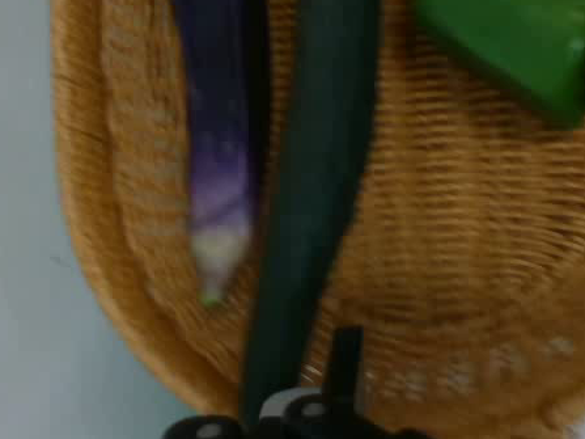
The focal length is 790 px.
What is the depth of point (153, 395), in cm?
44.2
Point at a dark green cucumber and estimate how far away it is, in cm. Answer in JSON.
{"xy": [329, 135], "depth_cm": 29.5}
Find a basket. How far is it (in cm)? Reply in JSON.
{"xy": [526, 262], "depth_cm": 32.7}
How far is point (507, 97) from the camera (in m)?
0.34
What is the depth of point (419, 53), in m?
0.35
